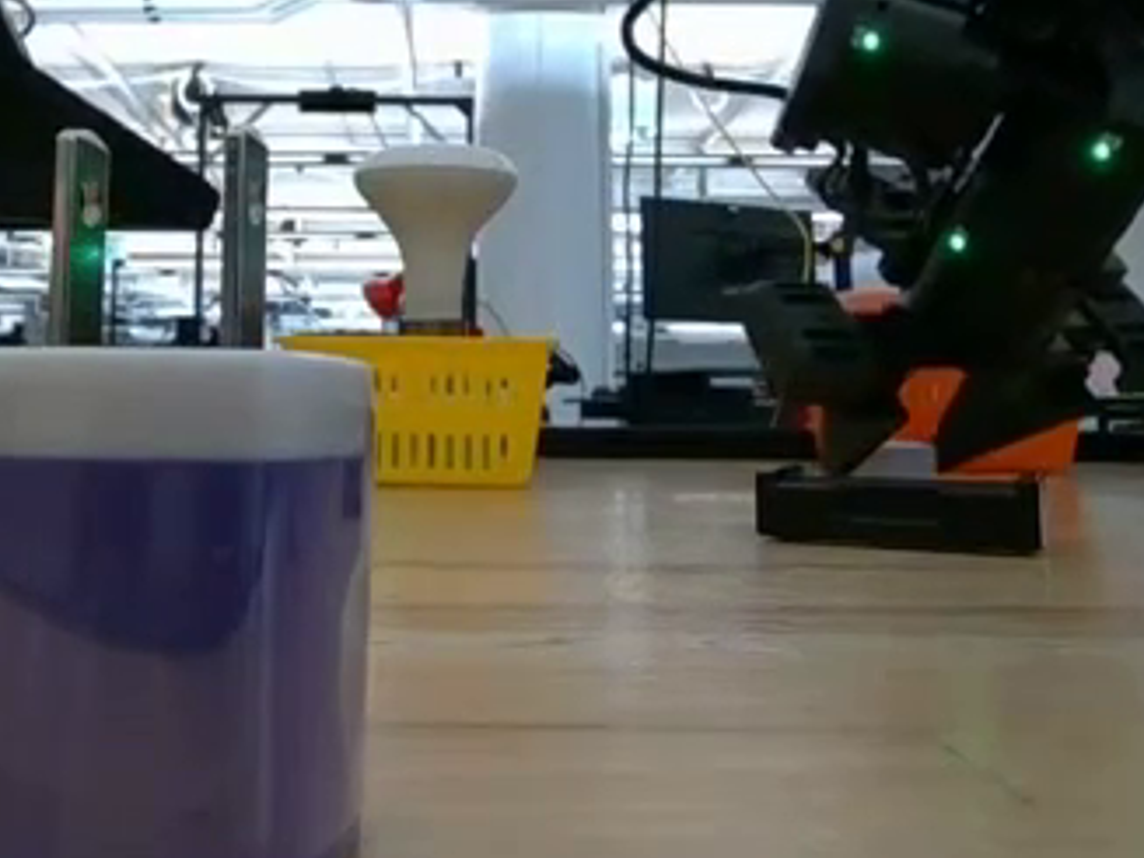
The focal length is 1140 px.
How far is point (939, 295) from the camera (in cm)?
44.2
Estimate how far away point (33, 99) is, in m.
0.27
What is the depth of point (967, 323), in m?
0.44
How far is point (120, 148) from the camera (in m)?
0.28
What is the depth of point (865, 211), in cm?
47.6
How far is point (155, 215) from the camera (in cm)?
28.4
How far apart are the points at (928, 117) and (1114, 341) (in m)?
0.15
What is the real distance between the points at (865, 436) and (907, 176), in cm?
12.1
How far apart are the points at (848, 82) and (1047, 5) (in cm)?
6.9
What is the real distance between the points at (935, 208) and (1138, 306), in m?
0.11
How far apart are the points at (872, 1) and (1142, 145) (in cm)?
9.9
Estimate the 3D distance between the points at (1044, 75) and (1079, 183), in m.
0.04
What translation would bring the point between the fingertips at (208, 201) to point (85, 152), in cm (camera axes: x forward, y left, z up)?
-1.9, 2.6, 1.1
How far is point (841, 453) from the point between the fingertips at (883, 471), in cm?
4.3
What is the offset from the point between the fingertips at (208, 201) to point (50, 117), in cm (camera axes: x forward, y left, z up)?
-2.1, 3.4, 1.9
